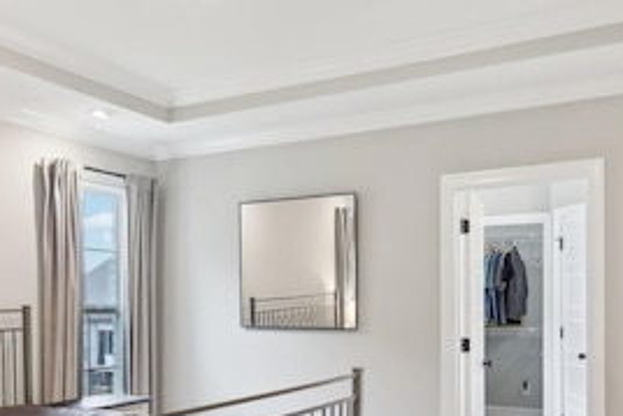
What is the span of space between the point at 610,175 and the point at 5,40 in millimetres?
3217

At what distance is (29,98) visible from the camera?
4112 millimetres

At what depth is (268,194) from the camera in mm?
5077

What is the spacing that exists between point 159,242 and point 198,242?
1.13 feet

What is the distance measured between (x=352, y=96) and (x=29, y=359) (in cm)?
248

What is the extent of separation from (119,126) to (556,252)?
3678 mm

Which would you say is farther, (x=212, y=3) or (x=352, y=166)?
(x=352, y=166)

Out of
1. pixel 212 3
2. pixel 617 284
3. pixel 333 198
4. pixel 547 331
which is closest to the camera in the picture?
pixel 212 3

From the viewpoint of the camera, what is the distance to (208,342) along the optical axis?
517cm

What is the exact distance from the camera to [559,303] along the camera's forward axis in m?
6.14

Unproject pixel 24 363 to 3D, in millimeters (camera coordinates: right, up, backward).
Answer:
(-1742, -937, -4093)

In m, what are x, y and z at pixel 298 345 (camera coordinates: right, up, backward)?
(-0.10, -0.94, -4.88)

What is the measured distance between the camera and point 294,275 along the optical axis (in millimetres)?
4882

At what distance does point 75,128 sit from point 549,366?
4272 millimetres

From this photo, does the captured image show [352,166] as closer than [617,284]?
No

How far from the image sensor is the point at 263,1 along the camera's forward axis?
3.45 metres

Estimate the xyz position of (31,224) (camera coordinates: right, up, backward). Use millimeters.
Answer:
(-1752, -96, -4325)

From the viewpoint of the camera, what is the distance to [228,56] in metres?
4.16

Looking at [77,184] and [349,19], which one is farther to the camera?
[77,184]

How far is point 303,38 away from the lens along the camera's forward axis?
393 cm

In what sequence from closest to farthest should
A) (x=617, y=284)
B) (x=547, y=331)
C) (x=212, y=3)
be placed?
(x=212, y=3) < (x=617, y=284) < (x=547, y=331)

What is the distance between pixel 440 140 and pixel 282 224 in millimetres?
1141

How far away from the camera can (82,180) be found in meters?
4.78
